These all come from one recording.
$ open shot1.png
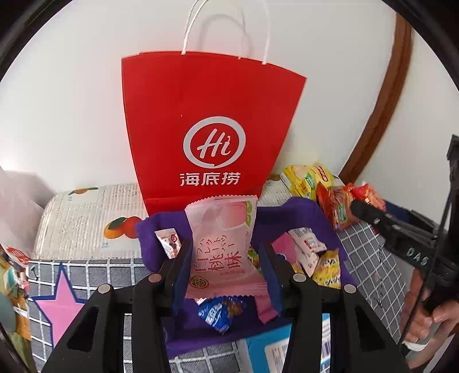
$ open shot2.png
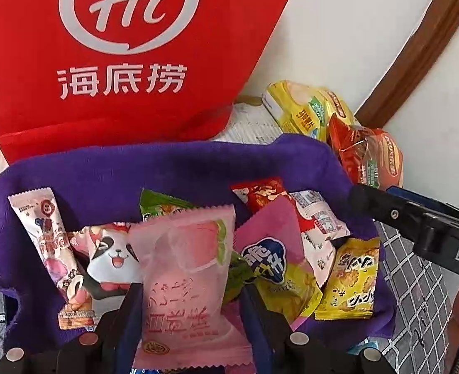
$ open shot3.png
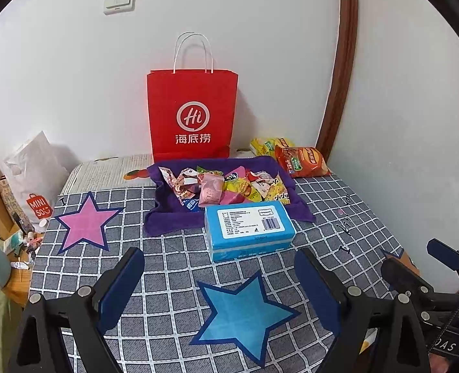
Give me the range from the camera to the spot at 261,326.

24.5 cm.

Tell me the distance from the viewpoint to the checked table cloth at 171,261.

32.7 cm.

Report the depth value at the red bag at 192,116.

48.4 cm.

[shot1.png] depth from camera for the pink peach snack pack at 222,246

11.6 cm.

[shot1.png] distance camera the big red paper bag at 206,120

19.7 cm.

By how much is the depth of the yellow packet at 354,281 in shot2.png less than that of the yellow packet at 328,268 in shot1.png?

4.7 cm.

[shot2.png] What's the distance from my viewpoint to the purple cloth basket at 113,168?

19.1 cm.

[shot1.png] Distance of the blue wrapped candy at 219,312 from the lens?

20.3 cm.

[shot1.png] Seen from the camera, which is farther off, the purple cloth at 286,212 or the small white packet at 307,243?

The purple cloth.

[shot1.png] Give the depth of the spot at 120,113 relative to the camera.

24.9 cm.

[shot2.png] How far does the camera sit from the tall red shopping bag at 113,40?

13.5 cm.

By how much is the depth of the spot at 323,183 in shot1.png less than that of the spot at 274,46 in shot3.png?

12.1 cm.

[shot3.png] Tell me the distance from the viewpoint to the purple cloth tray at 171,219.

37.2 cm.

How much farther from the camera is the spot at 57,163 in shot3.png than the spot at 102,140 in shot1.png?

18.0 cm.

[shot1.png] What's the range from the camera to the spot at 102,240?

25.8 cm.

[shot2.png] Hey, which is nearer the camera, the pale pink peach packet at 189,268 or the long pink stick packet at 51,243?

The pale pink peach packet.

